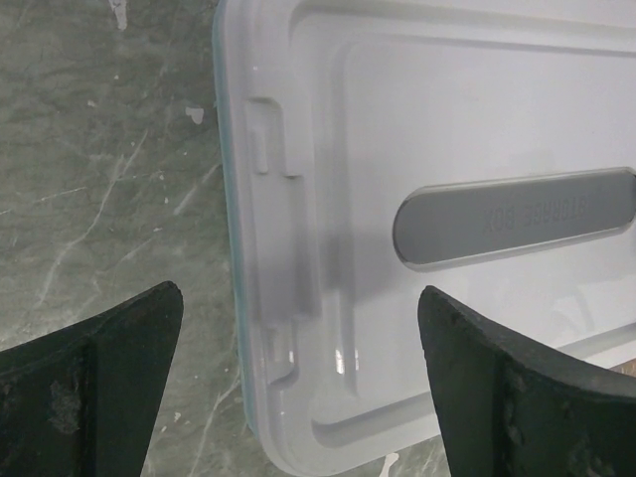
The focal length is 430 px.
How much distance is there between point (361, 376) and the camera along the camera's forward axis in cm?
18.3

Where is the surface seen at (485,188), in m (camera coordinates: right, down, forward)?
(0.076, -0.023, 0.194)

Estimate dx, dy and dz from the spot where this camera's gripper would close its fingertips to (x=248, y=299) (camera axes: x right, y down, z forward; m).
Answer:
(-0.019, 0.005, 0.014)

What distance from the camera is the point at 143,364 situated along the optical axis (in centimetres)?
11.6

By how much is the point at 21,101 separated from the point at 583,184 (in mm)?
319

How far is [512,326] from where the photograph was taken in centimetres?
21.5

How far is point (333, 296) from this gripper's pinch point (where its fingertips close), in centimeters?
2.6

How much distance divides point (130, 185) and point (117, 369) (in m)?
0.207

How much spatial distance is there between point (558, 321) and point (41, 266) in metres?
0.309

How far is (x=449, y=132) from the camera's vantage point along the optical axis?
0.593 feet

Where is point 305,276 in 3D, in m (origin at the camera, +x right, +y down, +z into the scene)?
(-0.005, 0.015, 0.165)

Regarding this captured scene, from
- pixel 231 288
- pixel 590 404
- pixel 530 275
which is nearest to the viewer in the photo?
pixel 590 404

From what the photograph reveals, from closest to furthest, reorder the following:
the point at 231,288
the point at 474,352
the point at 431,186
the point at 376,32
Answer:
the point at 474,352
the point at 376,32
the point at 431,186
the point at 231,288

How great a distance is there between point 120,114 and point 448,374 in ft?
0.834

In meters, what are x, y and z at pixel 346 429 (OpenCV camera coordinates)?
(0.012, 0.083, 0.185)

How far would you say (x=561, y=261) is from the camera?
222 millimetres

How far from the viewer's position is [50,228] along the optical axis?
26.8cm

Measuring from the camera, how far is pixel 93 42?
26.1cm

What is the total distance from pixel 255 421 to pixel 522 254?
147mm

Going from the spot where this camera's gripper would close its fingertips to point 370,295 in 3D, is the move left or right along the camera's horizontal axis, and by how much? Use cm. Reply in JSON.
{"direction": "right", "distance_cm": 2.8}

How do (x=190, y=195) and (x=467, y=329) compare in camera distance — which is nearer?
(x=467, y=329)

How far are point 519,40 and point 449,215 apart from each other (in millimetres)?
83

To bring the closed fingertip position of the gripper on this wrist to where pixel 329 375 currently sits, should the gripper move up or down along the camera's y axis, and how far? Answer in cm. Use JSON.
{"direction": "down", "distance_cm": 3.8}

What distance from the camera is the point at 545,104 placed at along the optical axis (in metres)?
0.200

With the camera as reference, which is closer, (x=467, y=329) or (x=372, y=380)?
(x=467, y=329)

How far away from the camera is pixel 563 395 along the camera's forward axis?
0.062 meters

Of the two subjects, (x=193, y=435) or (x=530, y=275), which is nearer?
(x=530, y=275)
